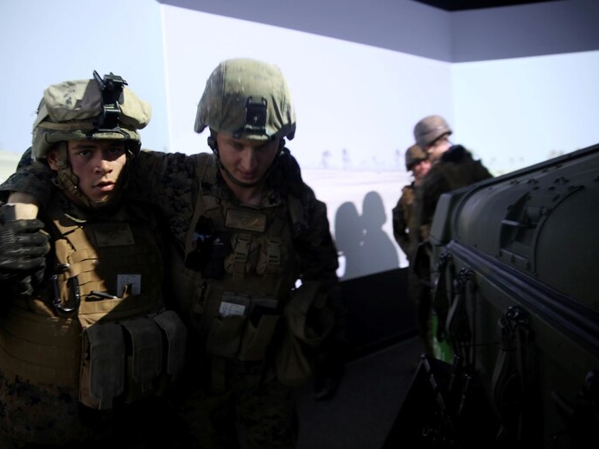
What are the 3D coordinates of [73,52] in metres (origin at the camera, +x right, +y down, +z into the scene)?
(-1.03, -0.79, 1.78)

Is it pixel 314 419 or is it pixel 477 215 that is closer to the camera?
pixel 477 215

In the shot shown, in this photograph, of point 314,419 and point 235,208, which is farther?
point 314,419

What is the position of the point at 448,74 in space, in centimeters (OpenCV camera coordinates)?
(150, -152, 409)

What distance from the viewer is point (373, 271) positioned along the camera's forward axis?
347 centimetres

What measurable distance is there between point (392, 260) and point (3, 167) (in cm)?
296

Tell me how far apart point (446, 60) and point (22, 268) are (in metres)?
4.20

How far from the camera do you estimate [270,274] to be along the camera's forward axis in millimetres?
1477

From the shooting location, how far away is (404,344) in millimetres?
3712

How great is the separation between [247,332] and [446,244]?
1404 mm

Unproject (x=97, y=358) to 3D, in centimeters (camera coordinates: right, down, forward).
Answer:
(-56, 37, 107)

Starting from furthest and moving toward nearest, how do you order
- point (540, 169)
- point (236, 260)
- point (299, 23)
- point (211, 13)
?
point (299, 23) > point (211, 13) > point (540, 169) > point (236, 260)

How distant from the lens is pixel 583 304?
953 millimetres

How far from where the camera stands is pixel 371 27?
3.26 metres

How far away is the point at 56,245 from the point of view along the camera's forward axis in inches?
44.8

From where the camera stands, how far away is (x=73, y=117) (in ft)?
3.61

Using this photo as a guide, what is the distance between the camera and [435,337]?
8.28 feet

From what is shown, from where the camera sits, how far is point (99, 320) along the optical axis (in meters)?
1.16

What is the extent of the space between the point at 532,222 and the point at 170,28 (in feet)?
6.45

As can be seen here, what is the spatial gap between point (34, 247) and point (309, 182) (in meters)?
2.02

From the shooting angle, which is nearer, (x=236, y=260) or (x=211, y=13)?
(x=236, y=260)

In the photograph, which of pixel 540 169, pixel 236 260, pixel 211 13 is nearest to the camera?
pixel 236 260

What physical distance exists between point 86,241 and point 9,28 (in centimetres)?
114
